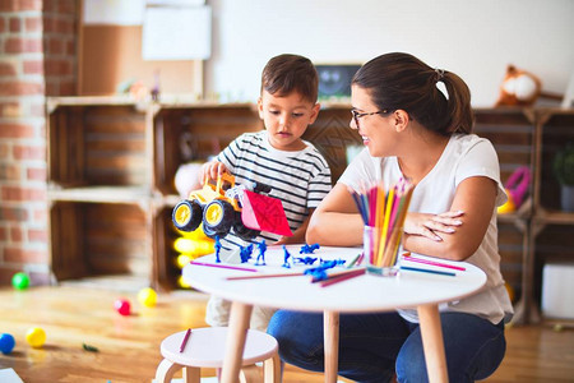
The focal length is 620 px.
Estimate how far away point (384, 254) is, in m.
1.168
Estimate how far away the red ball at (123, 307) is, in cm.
285.9
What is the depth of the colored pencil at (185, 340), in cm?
146.7
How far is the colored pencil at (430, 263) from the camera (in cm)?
130.3
